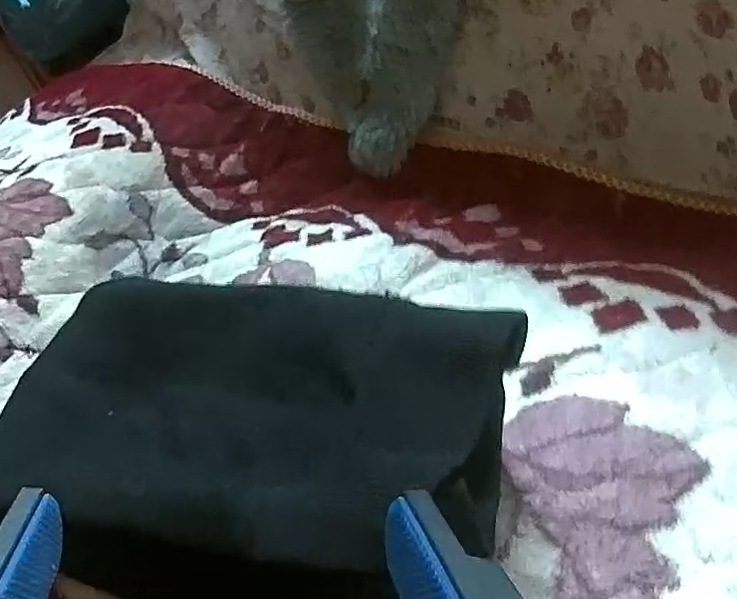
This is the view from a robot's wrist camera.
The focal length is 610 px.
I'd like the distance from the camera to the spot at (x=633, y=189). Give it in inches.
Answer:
15.8 inches
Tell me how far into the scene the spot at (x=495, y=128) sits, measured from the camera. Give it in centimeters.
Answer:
46.1 centimeters
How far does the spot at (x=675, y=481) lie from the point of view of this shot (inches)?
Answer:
8.5 inches
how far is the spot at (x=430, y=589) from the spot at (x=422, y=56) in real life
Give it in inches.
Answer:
17.0 inches
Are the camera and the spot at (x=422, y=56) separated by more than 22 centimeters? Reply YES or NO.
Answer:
YES
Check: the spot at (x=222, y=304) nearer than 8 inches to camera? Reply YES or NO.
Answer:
NO
